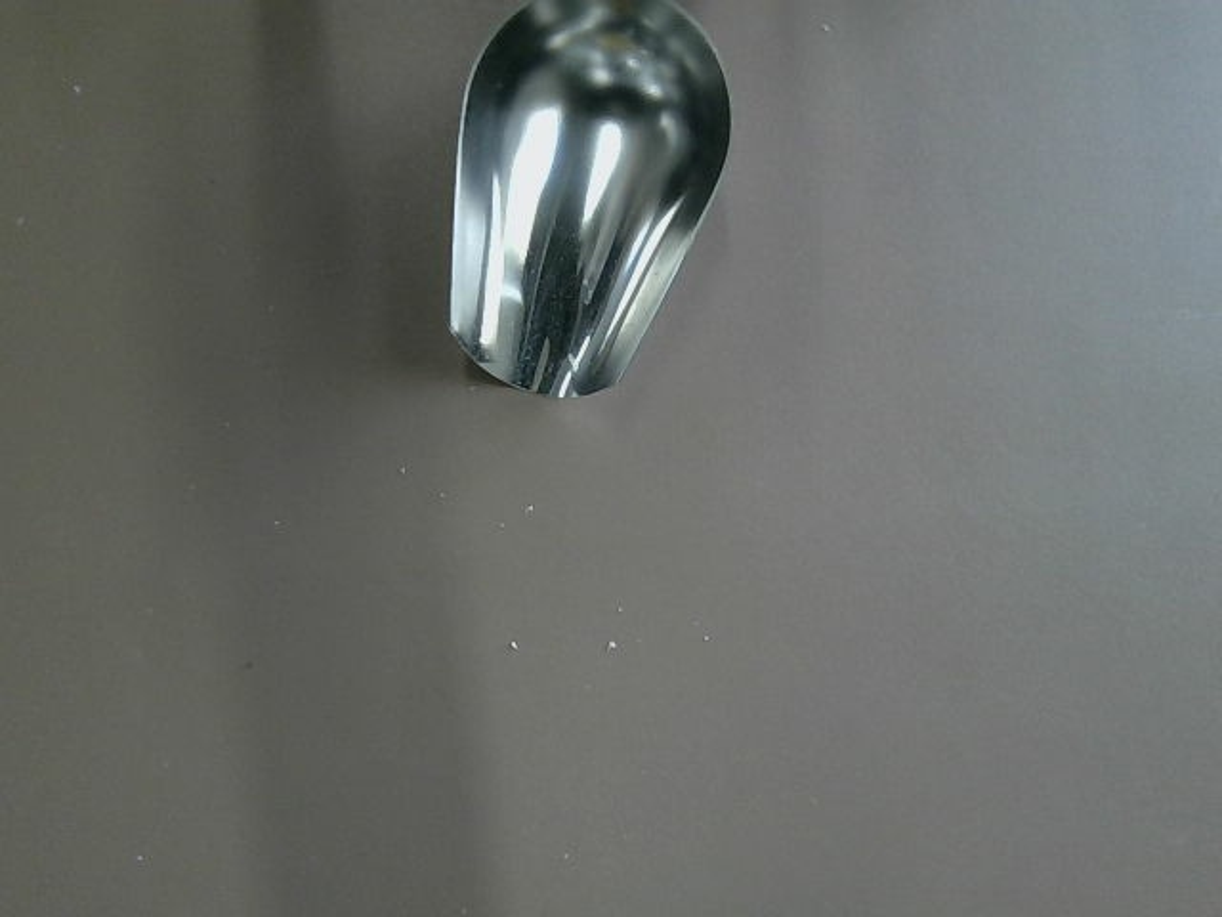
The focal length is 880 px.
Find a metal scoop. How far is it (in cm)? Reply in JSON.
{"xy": [596, 115], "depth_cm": 32.9}
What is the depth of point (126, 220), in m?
0.351
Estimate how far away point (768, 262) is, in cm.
35.6
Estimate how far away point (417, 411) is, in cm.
35.4
